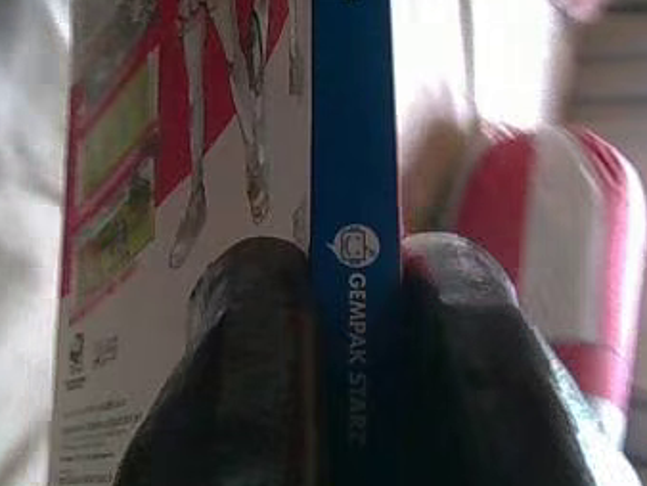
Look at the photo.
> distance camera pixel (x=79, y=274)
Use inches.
8.4
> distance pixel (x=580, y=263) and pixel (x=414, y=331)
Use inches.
25.8
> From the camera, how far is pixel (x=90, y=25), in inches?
9.2
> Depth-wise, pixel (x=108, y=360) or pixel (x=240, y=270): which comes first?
pixel (x=240, y=270)
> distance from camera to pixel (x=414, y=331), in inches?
3.1
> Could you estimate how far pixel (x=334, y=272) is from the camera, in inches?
3.2
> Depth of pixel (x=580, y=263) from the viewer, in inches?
27.5
